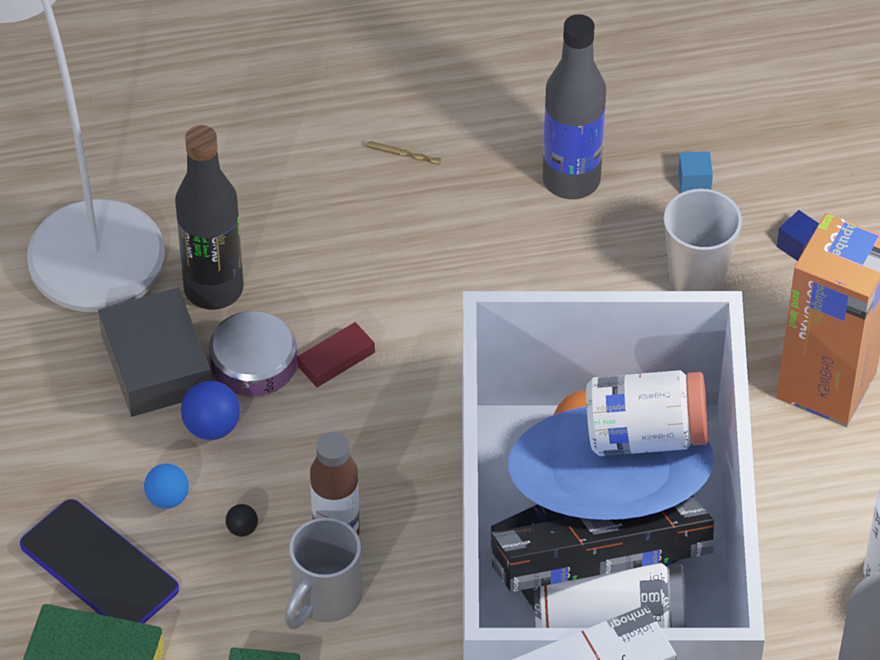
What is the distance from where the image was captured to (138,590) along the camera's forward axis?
10.517ft

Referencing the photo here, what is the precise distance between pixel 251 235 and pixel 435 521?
1.284 ft

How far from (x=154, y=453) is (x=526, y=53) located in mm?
627

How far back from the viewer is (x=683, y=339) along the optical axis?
325.2 centimetres

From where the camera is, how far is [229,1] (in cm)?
365.6

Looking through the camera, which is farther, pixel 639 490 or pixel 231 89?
pixel 231 89

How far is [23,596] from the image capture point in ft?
10.54

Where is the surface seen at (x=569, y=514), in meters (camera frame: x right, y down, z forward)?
(0.116, 0.166, 3.092)

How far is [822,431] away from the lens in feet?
10.91

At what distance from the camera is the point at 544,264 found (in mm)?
3446

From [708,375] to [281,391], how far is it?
41.6 cm

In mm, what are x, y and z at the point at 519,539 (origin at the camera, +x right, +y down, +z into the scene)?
(71, 187, 3074)

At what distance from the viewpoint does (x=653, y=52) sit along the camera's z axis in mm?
3614

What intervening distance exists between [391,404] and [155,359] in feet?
0.77

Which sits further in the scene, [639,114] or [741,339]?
[639,114]

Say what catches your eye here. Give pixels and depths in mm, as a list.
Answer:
- cube (695, 171): 3478 mm

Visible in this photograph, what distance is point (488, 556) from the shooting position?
3.23 metres

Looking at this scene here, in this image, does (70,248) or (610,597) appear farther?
(70,248)
